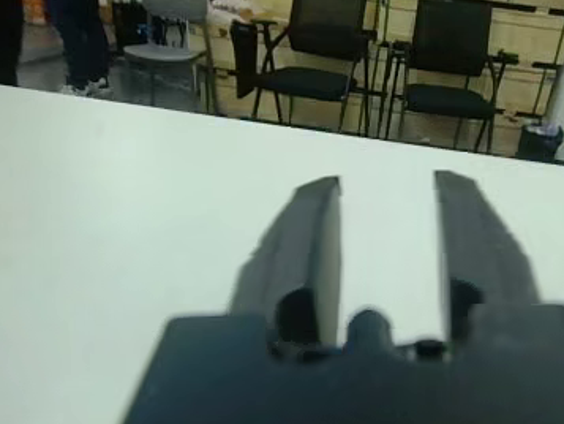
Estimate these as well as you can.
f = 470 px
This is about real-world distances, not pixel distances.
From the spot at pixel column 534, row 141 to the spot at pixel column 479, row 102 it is 46.0 cm.
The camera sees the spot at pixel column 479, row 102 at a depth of 220.7 cm.
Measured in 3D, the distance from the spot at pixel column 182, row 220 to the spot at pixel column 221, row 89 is 245.9 cm.
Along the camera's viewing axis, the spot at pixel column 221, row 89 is 276.6 cm out.
